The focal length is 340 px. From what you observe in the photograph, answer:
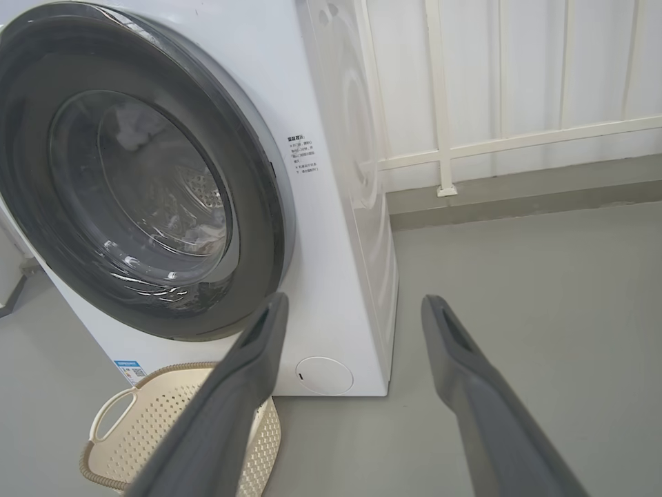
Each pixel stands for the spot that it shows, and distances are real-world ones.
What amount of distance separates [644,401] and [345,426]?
0.47 meters

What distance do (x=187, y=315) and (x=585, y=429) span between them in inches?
24.53

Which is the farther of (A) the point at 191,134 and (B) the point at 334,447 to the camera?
(B) the point at 334,447

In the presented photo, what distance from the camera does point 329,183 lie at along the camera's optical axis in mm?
419

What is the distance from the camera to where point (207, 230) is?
1.923 feet

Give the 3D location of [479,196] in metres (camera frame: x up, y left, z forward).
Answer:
(0.178, -0.507, 1.132)

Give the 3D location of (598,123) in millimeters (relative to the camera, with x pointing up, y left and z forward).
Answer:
(395, -847, 1016)

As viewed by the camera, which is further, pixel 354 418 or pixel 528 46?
pixel 528 46

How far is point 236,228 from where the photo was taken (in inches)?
17.50

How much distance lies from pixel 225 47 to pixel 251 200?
167 mm

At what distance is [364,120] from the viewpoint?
0.61 metres

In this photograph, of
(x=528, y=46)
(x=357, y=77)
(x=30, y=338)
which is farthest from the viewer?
(x=30, y=338)

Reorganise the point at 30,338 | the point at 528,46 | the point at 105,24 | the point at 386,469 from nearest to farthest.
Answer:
the point at 105,24 → the point at 386,469 → the point at 528,46 → the point at 30,338

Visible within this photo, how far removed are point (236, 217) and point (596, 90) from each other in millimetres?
1172

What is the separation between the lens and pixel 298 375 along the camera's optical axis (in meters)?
0.61

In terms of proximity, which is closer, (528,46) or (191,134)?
(191,134)

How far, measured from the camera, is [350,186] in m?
0.48

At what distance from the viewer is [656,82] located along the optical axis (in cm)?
93.8

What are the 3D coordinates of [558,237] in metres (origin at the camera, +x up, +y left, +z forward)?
(0.033, -0.661, 0.951)

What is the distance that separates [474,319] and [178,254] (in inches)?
24.56

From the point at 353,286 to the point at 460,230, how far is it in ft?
2.50

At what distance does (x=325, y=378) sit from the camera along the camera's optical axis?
1.962ft

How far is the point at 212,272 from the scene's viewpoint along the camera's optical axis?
518 mm
